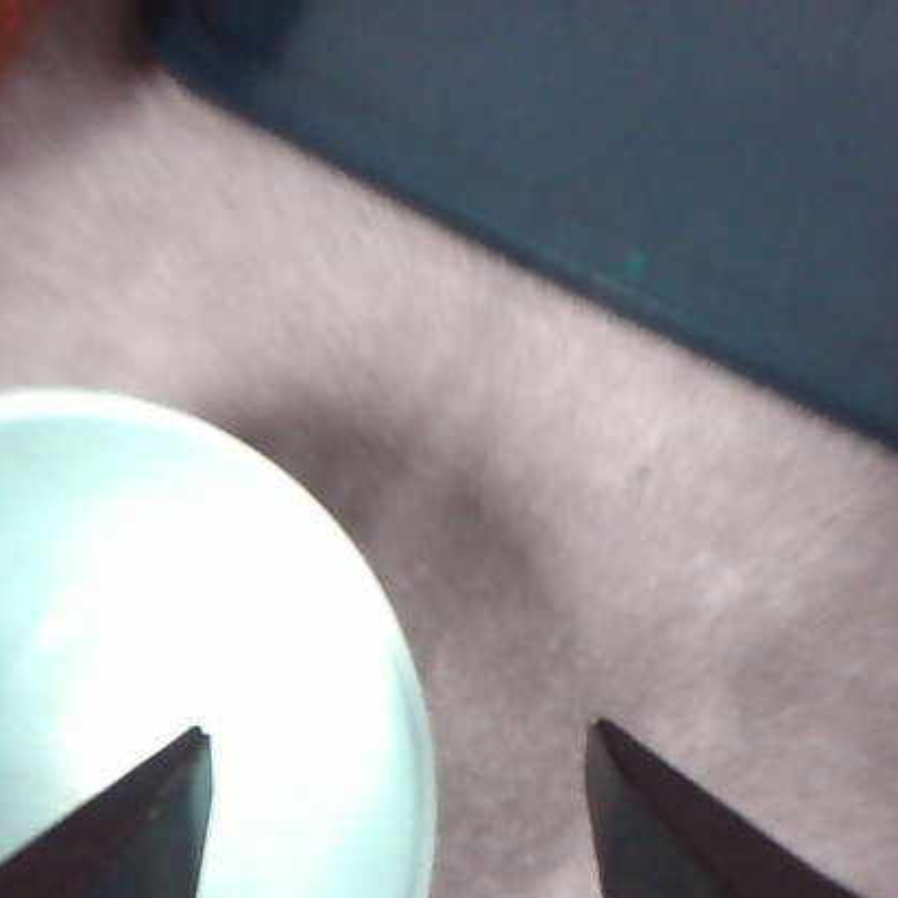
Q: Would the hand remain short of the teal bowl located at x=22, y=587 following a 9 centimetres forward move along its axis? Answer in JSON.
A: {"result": false}
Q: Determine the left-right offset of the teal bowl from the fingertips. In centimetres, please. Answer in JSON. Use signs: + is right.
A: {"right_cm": -7}
